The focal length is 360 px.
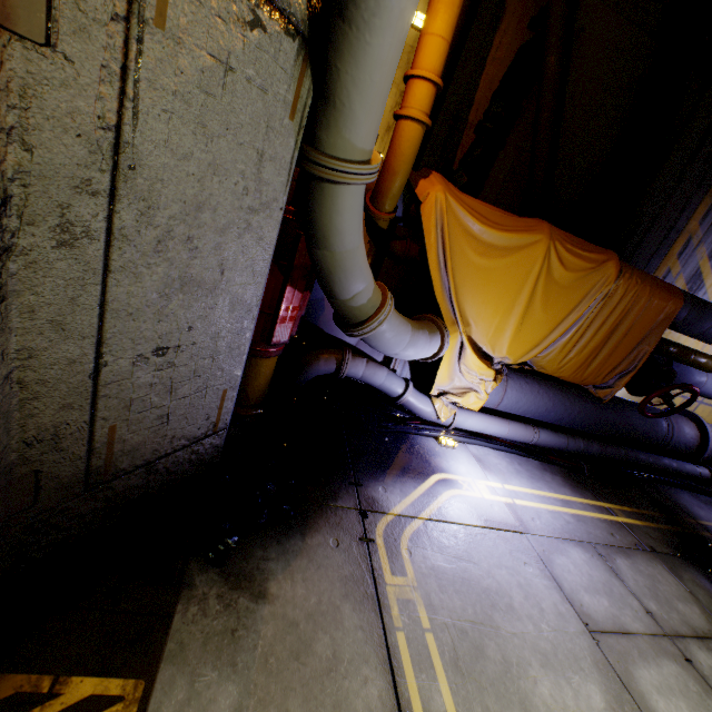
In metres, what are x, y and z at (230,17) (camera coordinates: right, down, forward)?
(-0.43, -1.16, 1.21)

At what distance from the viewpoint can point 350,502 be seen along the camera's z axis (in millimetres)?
2658

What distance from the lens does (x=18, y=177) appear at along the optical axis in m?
0.95

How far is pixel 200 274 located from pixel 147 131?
574mm

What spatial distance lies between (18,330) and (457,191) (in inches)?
140

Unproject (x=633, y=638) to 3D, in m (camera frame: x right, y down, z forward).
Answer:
(1.89, 1.92, 2.43)

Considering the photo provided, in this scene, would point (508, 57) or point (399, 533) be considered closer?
point (399, 533)

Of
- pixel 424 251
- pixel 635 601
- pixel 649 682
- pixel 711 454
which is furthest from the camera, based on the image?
pixel 711 454

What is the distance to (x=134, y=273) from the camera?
134cm

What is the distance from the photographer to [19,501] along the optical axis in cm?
137

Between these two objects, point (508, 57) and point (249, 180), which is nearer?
point (249, 180)

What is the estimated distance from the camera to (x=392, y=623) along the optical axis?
6.41ft

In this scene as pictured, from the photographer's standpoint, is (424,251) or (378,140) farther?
(378,140)

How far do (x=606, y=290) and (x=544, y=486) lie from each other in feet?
7.63

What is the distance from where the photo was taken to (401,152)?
2900 mm

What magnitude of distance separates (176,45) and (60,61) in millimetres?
355

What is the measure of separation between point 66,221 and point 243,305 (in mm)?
906

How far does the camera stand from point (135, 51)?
3.41ft

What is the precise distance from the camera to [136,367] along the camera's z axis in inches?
60.8

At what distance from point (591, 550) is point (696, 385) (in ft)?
14.6

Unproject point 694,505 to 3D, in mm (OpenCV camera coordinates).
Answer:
(4505, 1990, 4734)

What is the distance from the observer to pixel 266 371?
3105 millimetres

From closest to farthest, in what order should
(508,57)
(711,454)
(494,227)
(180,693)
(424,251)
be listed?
(180,693)
(494,227)
(424,251)
(508,57)
(711,454)
